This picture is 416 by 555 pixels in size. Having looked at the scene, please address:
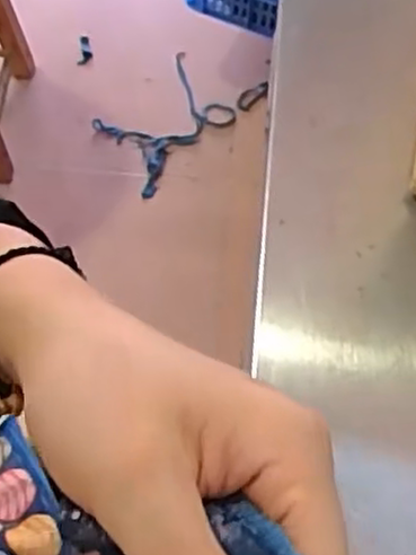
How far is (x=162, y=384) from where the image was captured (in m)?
0.204

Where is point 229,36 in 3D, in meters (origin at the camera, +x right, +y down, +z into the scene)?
(0.042, -0.488, 1.577)

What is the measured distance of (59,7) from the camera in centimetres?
164.4

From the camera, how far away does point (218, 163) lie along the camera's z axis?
1471 mm

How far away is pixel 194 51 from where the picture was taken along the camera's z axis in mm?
1581

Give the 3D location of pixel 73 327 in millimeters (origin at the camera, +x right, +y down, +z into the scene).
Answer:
(-38, 14, 224)

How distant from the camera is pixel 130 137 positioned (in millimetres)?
1498

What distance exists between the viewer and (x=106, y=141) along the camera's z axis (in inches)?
59.05

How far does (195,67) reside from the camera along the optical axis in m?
1.568

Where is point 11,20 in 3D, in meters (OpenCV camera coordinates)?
(-0.350, -0.459, 1.381)

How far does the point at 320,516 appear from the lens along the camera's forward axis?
0.189m

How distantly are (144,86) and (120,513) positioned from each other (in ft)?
4.676

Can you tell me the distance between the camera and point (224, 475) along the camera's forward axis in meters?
0.195
